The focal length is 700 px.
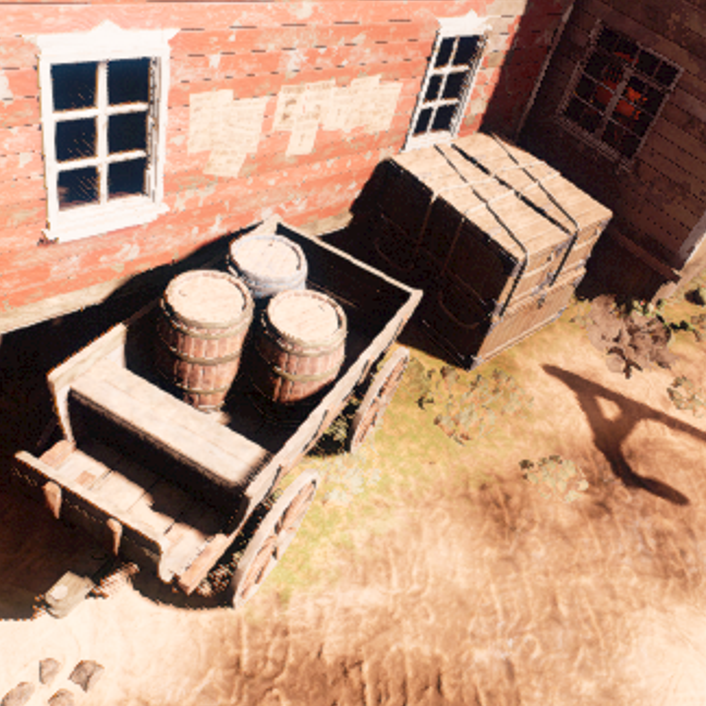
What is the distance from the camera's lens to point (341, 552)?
640 cm

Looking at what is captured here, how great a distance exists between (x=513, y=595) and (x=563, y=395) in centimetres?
283

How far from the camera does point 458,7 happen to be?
7.10 metres

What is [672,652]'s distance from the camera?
629 cm

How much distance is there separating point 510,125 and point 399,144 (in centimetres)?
225

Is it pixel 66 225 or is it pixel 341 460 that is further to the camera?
pixel 341 460

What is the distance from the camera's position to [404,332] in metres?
8.56

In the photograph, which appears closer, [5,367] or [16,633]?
[16,633]

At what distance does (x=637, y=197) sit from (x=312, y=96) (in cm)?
503

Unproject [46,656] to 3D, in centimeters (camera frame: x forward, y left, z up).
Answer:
(544, 209, -211)

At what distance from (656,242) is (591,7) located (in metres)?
3.30

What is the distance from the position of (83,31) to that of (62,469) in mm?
3043

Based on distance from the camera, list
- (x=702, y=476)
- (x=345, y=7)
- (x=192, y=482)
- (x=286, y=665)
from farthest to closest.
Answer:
(x=702, y=476) → (x=345, y=7) → (x=286, y=665) → (x=192, y=482)

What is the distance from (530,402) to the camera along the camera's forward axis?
8.05 metres

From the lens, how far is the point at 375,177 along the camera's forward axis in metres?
8.18

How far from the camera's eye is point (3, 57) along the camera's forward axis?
4.76m

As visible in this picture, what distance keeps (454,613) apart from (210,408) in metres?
2.76

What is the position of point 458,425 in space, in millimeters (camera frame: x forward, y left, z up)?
(7671, -1217, -785)

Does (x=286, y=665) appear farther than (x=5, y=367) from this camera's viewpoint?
No

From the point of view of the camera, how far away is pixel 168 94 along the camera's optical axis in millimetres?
5700

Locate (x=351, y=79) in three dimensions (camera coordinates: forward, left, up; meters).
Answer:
(6.84, -0.03, 2.73)

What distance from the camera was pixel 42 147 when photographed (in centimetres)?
535

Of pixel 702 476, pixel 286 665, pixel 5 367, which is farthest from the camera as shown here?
pixel 702 476
